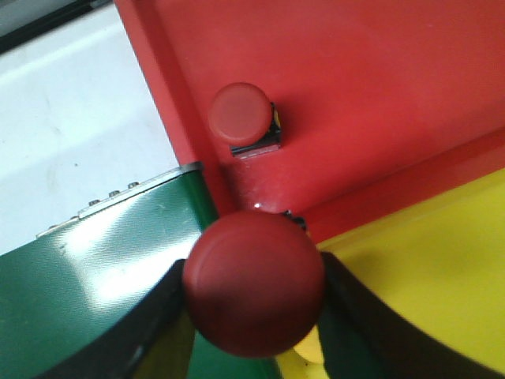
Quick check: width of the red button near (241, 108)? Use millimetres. 35 millimeters
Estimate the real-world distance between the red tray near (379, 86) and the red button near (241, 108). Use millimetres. 116 millimeters
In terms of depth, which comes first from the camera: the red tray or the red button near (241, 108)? the red button
